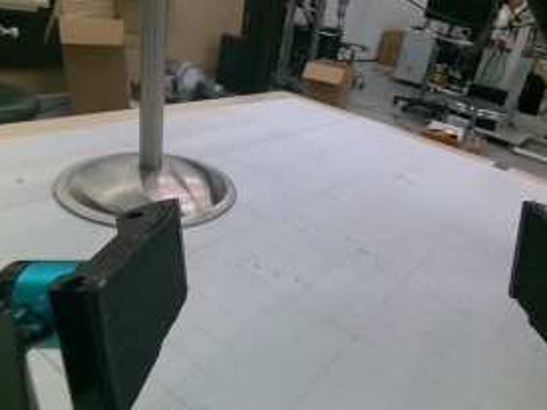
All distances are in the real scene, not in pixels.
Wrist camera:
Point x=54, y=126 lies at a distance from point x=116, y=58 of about 1.94 metres.
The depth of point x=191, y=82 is 2.64 metres.
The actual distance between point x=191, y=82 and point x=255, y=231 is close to 2.46 metres.
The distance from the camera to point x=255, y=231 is 0.34 metres.
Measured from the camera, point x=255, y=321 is 0.26 metres away.
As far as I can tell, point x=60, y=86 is 2.61 metres from the camera.
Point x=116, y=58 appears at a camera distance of 2.22 metres.
